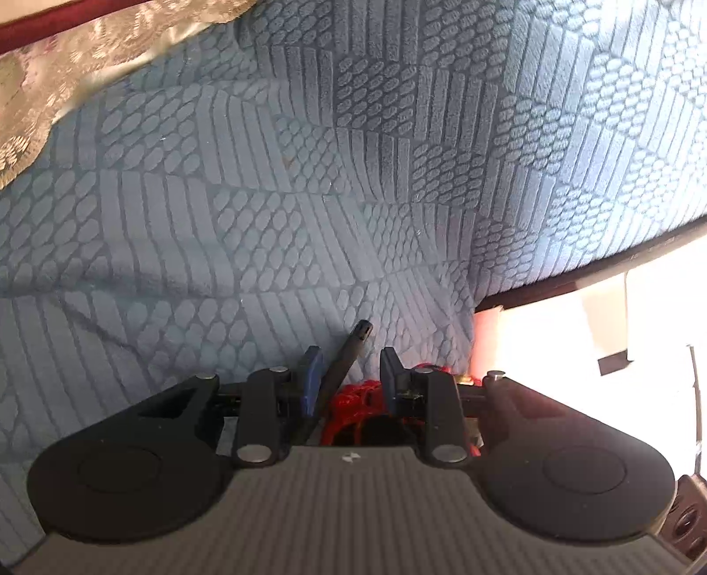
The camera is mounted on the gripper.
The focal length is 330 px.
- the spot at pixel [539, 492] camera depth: 4.2cm
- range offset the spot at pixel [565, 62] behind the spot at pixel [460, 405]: 7.9cm
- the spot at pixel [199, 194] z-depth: 15.5cm
